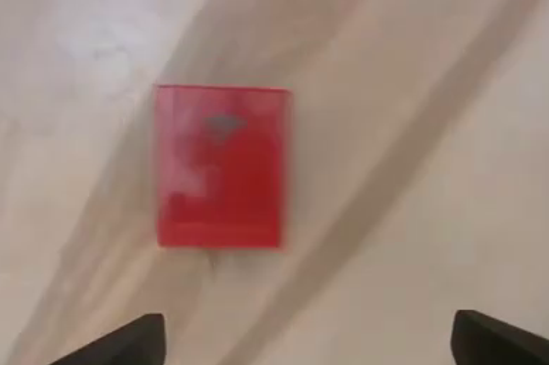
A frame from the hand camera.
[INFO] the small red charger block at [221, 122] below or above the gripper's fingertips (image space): Above.
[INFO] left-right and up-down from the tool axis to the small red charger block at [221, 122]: Left: 27 millimeters, up: 44 millimeters.
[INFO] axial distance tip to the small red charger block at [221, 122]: 60 millimeters.
